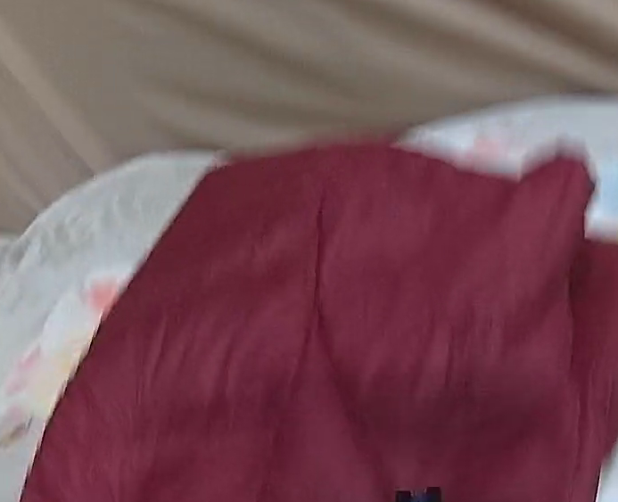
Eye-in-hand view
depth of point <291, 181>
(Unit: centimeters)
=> About 25.7 cm
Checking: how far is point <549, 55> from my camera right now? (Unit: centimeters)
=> About 42.4 cm
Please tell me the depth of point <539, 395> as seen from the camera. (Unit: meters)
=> About 0.148 m
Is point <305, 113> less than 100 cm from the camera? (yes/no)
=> Yes
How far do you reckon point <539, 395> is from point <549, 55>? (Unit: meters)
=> About 0.373 m
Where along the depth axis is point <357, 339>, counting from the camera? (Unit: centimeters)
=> About 17.7 cm
